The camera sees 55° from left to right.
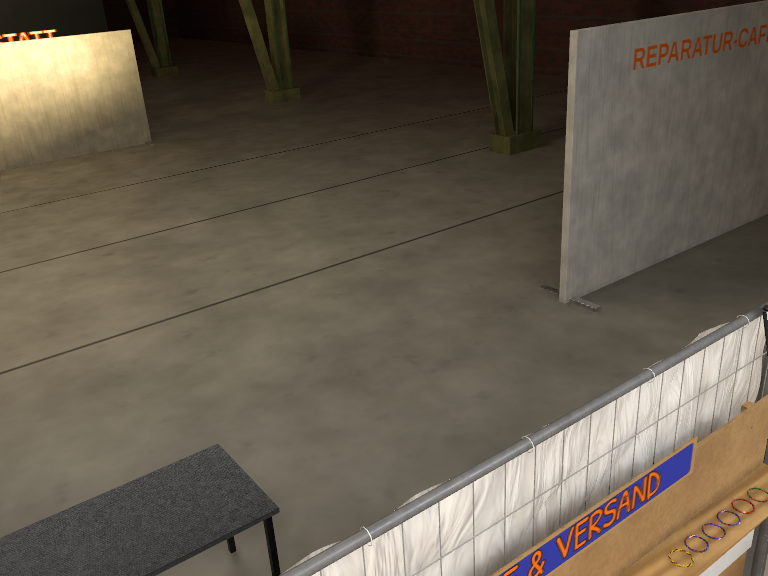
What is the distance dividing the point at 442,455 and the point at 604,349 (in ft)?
6.550

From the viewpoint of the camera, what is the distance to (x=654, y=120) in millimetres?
7077

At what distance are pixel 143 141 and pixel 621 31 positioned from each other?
436.75 inches

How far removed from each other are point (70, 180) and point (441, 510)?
40.751 ft

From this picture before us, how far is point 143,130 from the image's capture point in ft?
48.994

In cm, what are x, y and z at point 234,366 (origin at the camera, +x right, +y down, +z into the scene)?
(-129.3, 67.9, 636.2)

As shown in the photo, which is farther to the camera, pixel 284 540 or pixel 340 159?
pixel 340 159

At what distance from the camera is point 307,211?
403.27 inches

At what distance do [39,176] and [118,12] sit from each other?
2811.0 centimetres

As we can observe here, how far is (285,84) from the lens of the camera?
1875.0 cm

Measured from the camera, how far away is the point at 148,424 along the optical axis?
561.9 centimetres

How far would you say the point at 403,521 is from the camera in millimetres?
1629

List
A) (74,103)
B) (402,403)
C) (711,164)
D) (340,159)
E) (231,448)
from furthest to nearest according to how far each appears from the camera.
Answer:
1. (74,103)
2. (340,159)
3. (711,164)
4. (402,403)
5. (231,448)

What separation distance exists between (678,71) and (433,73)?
15243 millimetres

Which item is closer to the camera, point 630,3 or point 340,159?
point 340,159

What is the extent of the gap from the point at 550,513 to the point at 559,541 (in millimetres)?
266

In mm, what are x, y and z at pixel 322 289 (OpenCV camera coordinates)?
(-649, 16, 7755)

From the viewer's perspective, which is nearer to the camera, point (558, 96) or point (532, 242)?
point (532, 242)

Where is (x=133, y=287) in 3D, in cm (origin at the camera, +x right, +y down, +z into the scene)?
(-276.4, -0.6, 811.4)

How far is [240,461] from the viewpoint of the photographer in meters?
5.128

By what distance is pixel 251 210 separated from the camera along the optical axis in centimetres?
1044.1

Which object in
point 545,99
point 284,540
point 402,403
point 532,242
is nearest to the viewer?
point 284,540

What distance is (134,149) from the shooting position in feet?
47.861
